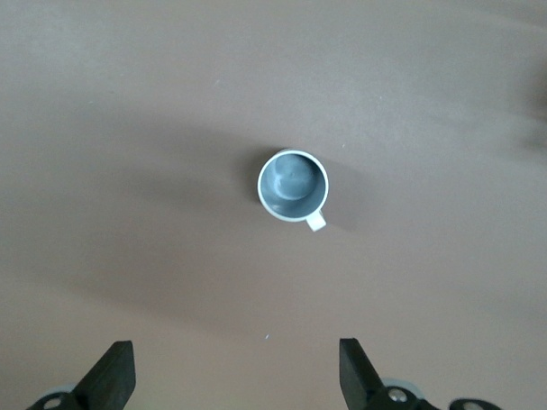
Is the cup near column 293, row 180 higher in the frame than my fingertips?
Yes.
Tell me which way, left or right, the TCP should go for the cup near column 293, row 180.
I'd say right.
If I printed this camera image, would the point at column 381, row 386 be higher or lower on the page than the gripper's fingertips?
In the camera image, the point at column 381, row 386 appears lower than the gripper's fingertips.
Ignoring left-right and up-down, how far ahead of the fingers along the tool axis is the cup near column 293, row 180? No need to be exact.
Still 35cm.
